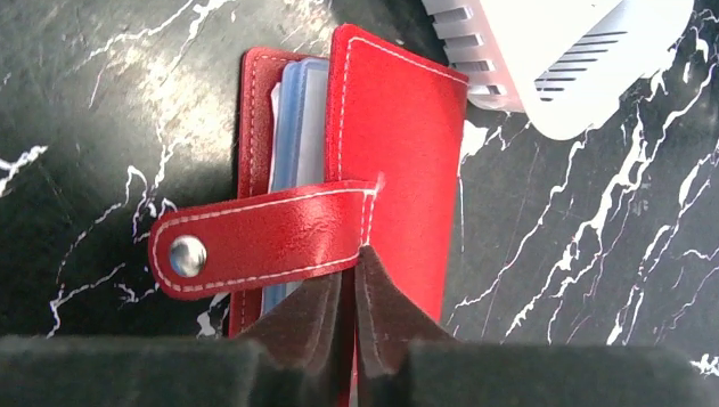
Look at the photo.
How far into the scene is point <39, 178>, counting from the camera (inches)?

That's 5.0 in.

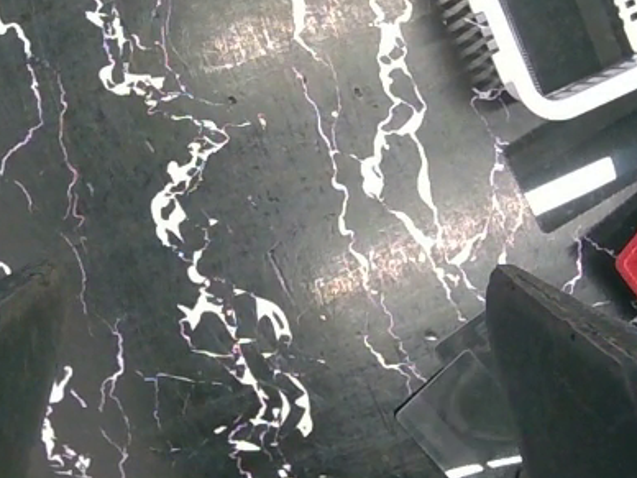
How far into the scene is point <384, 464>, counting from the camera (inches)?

That's 15.5 in.

